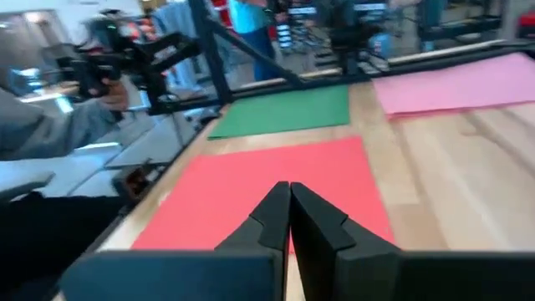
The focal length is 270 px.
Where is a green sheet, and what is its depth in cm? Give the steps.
Position in the image: (296, 109)
Edges: (222, 119), (348, 104)
Size in the image = sqrt((348 - 222)^2 + (119 - 104)^2) = 127 px
Actual size ≈ 30.4 cm
Distance = focal length * actual size / size in the image = 270 * 30.4 / 127 = 64.6 cm
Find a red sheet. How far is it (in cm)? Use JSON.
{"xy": [226, 182], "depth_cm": 42.9}
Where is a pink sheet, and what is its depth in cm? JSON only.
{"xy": [493, 82], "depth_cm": 52.1}
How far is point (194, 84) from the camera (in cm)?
253.5
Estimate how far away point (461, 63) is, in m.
0.64
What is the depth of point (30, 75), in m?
2.34
